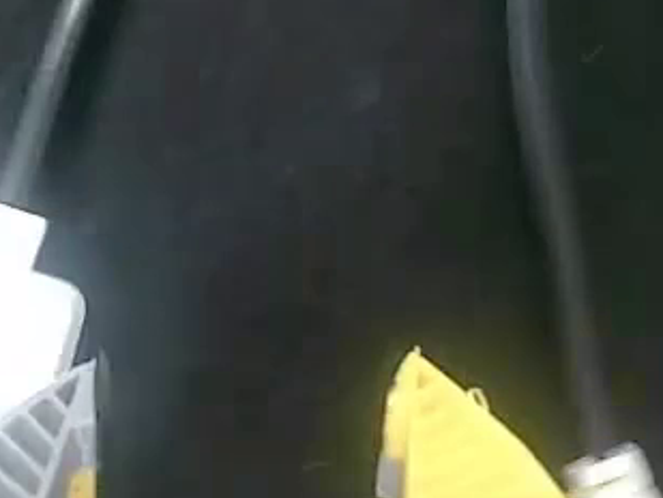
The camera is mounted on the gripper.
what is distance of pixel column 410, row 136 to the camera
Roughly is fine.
16 centimeters
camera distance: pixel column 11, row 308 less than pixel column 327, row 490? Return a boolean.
true
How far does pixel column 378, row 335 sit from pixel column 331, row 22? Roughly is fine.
5 centimeters
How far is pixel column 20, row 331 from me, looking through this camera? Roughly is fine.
13 centimeters
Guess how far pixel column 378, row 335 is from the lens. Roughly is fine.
16 centimeters
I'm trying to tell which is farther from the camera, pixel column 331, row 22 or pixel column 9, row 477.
pixel column 331, row 22
